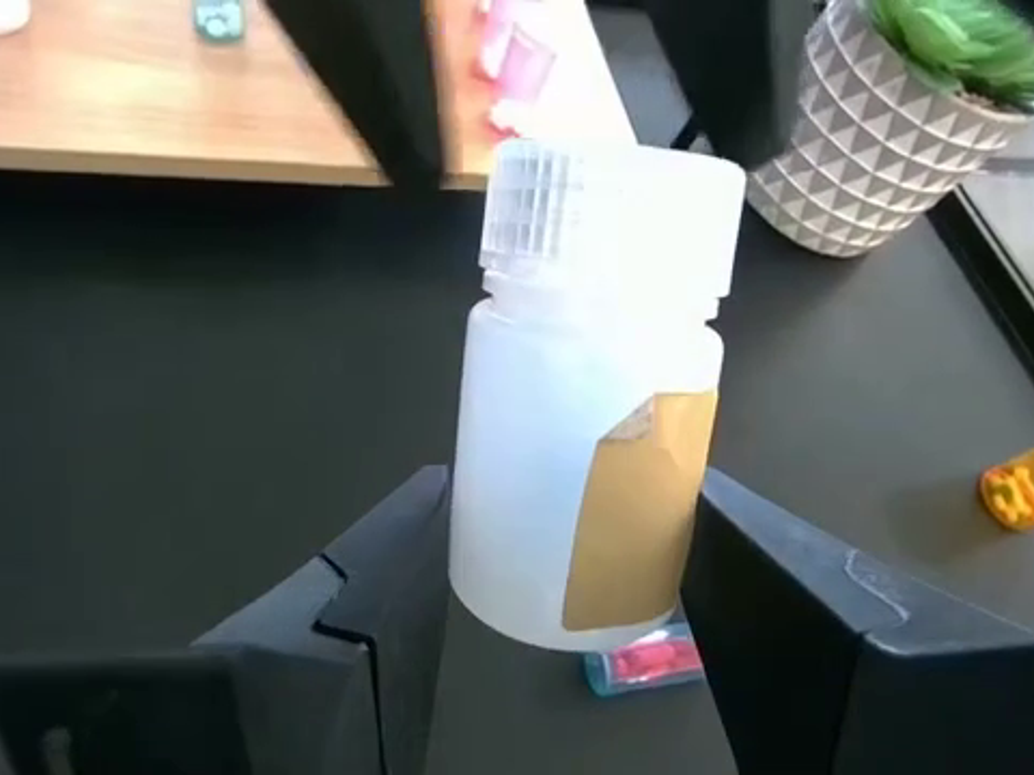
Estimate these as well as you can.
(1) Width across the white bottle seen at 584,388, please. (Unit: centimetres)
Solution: 3.2 centimetres wide.
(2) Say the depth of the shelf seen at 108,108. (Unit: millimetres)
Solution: It's 295 millimetres away.
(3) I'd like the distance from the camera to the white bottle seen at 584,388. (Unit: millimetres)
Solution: About 78 millimetres.
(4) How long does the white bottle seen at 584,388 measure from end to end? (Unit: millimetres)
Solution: Estimated 60 millimetres.
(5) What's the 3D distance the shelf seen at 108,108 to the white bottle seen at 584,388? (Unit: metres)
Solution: I get 0.304 metres.
